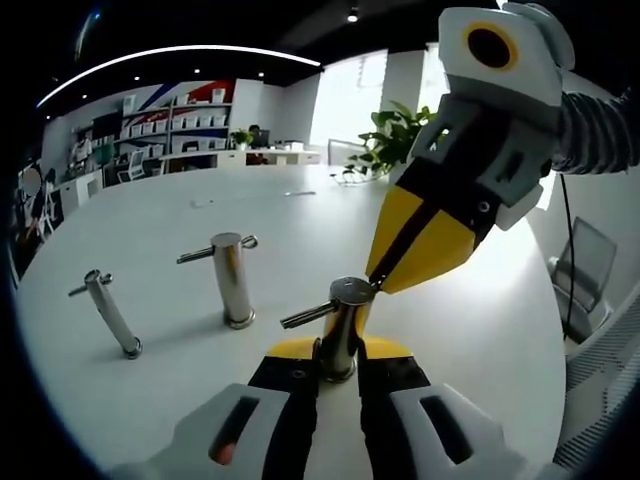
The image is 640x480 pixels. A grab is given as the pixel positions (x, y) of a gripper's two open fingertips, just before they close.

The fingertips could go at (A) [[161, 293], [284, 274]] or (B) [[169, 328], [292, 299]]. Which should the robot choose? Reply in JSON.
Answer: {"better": "A", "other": "misses"}

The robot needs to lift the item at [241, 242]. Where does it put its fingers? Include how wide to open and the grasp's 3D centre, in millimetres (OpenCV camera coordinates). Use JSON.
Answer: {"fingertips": [[162, 292], [281, 271]], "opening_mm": 84, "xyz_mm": [-71, 24, 120]}

